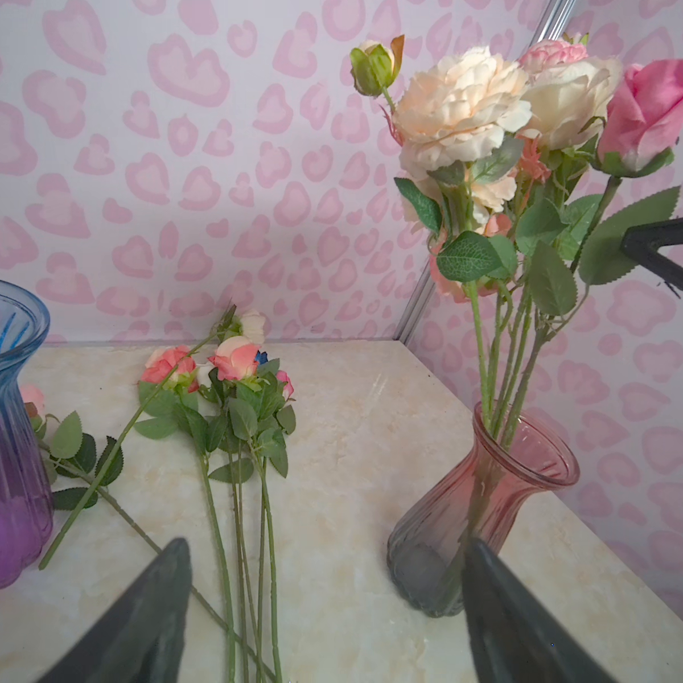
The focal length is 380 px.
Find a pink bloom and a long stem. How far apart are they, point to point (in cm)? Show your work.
Pink bloom: at (662, 91), depth ~ 22.6 cm
Long stem: at (111, 459), depth ~ 40.5 cm
Difference across the image ~ 49.5 cm
Depth difference = 40.5 - 22.6 = 17.9 cm
Distance = sqrt(difference across the image**2 + depth difference**2) = sqrt(49.5**2 + 17.9**2) = 52.6 cm
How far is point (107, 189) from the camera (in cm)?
51.0
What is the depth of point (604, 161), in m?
0.253
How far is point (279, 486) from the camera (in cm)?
48.6
